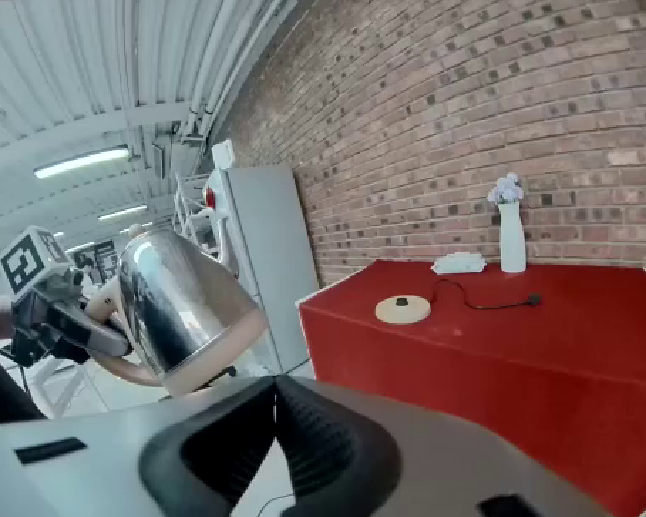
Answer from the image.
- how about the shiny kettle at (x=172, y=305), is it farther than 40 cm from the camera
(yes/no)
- no
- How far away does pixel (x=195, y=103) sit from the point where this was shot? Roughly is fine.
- Roughly 164 cm.
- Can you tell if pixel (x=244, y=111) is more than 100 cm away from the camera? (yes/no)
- yes
